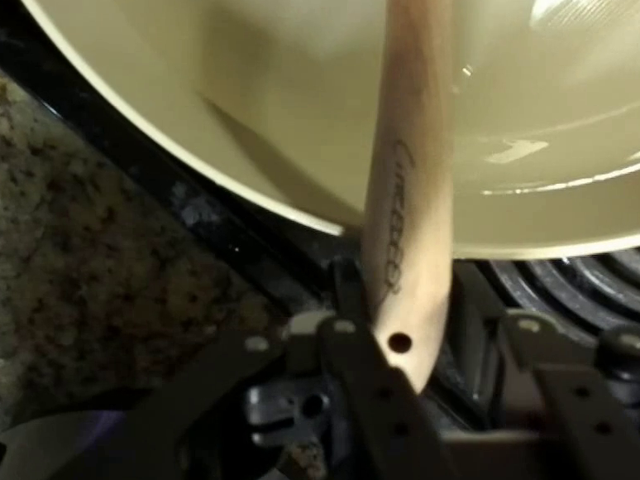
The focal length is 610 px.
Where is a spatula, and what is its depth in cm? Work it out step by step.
Pixel: (409, 196)
Opposite edges: (370, 167), (452, 170)
Size in the image = sqrt((452 - 370)^2 + (170 - 167)^2) = 82 px
True size: about 2.0 cm
Distance from the camera = focal length * true size / size in the image = 610 * 2.0 / 82 = 14.9 cm
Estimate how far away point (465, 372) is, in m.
0.159
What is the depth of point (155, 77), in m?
0.175
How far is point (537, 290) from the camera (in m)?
0.224
